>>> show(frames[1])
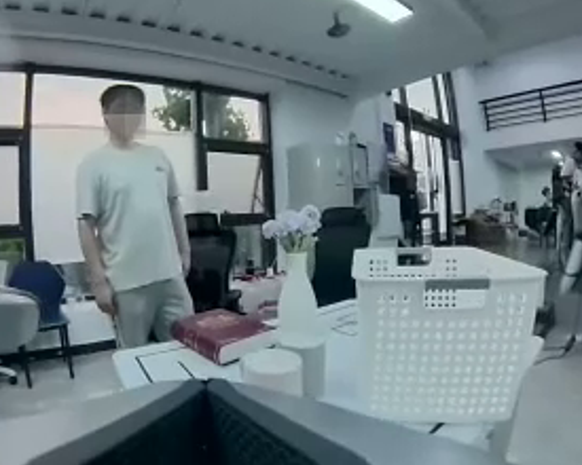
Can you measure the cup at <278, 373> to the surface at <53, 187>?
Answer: About 2.81 m
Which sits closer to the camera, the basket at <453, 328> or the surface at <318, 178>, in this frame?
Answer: The basket at <453, 328>
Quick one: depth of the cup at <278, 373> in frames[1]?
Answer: About 0.41 m
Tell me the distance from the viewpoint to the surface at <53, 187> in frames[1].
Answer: About 2.27 m
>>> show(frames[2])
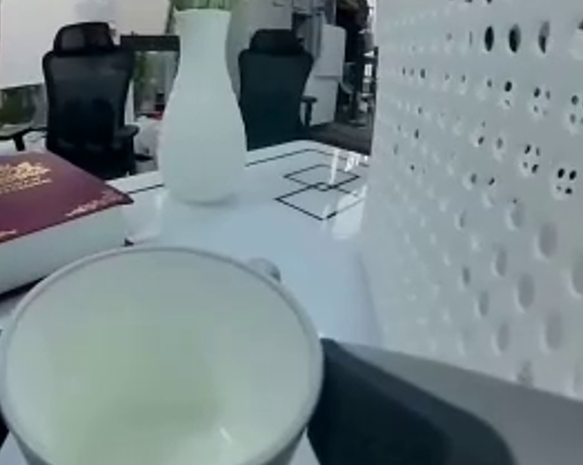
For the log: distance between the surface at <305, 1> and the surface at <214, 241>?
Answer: About 3.21 m
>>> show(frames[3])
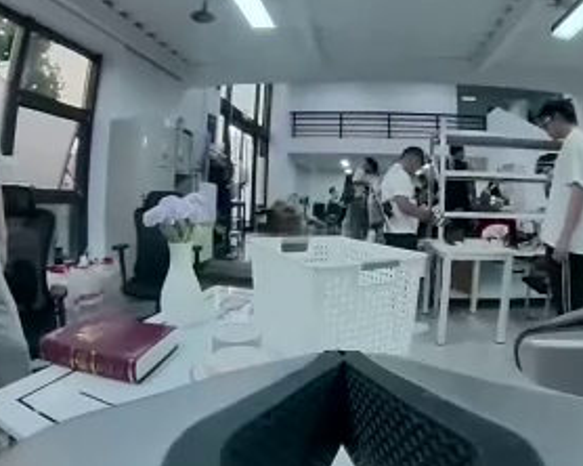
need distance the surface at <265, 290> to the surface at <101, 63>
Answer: About 3.57 m
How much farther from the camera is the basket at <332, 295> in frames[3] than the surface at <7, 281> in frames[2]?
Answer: 0.32 m
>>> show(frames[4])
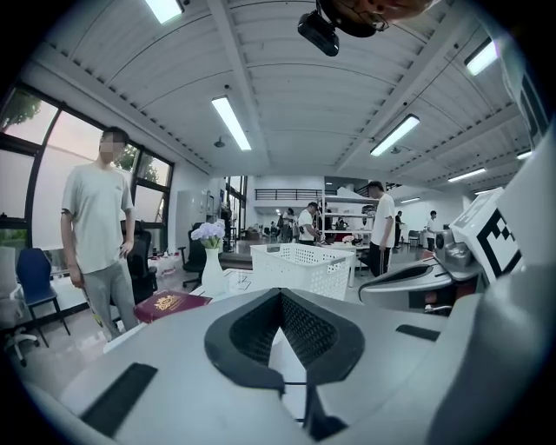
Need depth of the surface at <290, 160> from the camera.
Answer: About 3.36 m
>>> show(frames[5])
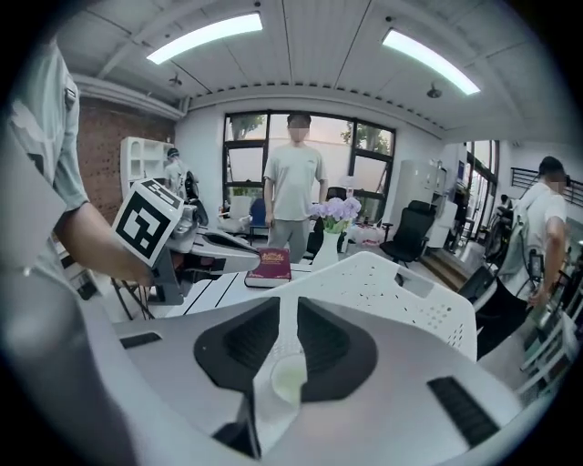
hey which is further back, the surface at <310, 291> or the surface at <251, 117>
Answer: The surface at <251, 117>
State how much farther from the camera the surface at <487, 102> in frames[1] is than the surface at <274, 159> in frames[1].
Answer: About 0.88 m
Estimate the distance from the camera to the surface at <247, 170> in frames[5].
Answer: About 2.72 m
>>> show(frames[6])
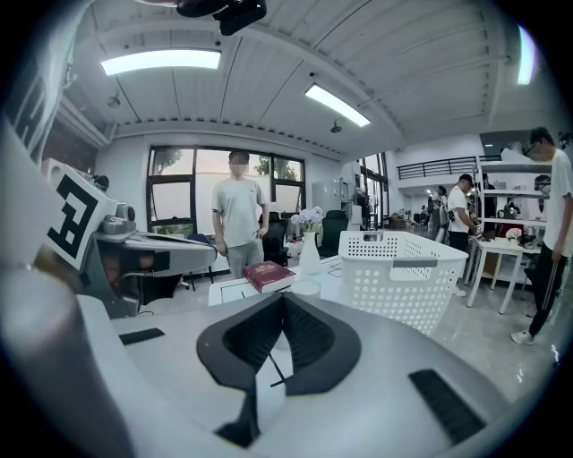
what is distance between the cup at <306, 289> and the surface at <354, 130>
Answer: About 3.37 m
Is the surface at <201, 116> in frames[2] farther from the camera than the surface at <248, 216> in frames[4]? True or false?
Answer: False
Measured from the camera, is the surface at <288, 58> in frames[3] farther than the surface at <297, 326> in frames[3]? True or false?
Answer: True
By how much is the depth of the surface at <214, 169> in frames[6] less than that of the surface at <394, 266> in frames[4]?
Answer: 0.56 m
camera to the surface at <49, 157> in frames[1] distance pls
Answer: About 2.23 m
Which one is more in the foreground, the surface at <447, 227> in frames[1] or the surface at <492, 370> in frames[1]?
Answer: The surface at <492, 370> in frames[1]
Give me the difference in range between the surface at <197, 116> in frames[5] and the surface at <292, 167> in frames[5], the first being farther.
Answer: About 0.84 m
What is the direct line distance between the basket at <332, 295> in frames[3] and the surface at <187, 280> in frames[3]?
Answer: About 0.42 m
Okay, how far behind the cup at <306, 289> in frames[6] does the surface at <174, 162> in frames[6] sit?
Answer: About 1.71 m
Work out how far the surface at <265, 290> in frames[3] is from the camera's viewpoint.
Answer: About 0.69 m
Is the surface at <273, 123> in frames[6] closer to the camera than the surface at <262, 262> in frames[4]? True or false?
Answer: False
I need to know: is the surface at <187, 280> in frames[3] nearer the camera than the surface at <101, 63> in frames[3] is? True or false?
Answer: True
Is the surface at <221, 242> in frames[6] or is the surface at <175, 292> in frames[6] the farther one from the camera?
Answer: The surface at <175, 292> in frames[6]
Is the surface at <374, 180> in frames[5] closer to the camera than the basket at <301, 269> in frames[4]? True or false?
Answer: False
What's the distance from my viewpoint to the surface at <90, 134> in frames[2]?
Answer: About 1.43 m
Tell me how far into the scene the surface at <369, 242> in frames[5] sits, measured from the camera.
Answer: About 2.43 m
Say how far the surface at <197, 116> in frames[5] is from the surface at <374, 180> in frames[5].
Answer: About 3.94 m
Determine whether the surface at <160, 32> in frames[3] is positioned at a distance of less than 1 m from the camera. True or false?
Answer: False
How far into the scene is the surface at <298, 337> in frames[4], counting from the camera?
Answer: About 0.07 m
